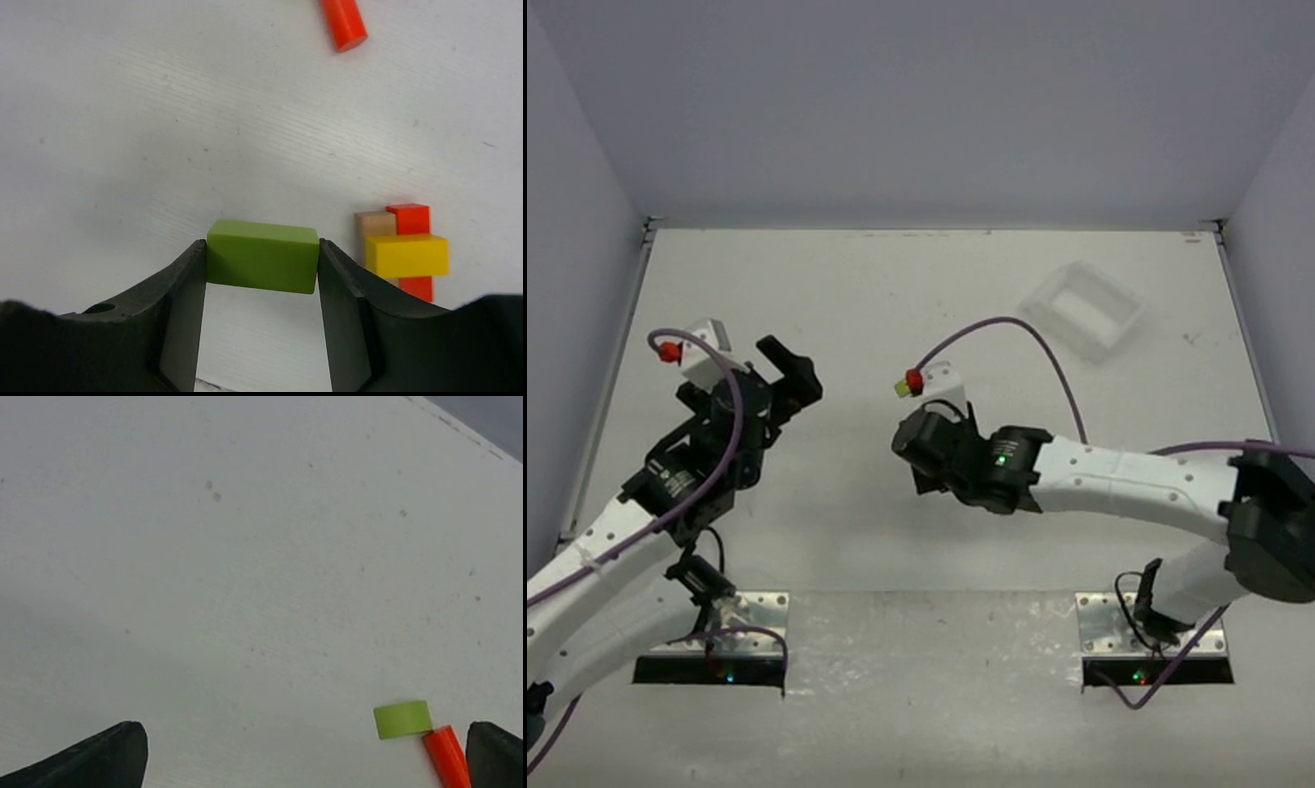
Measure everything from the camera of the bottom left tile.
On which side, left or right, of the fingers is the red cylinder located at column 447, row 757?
right

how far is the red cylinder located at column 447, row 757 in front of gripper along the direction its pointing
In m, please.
0.151 m

